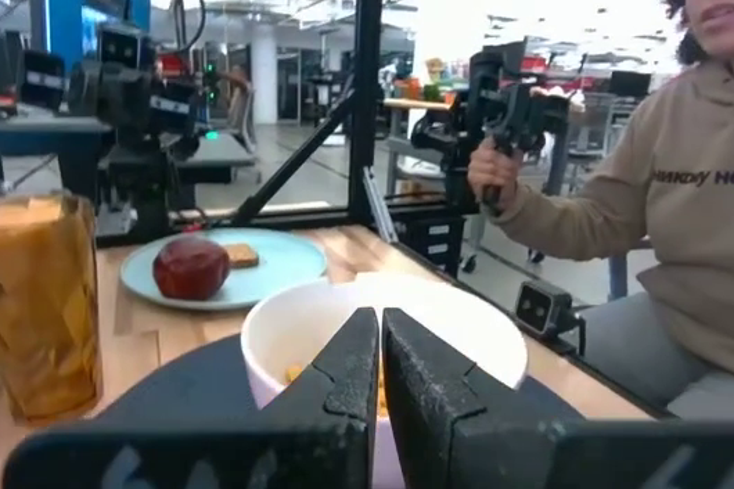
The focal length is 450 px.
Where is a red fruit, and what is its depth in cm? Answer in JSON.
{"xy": [191, 263], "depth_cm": 49.0}
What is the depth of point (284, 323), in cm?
33.9
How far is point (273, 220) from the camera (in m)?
0.779
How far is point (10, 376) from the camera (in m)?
0.307
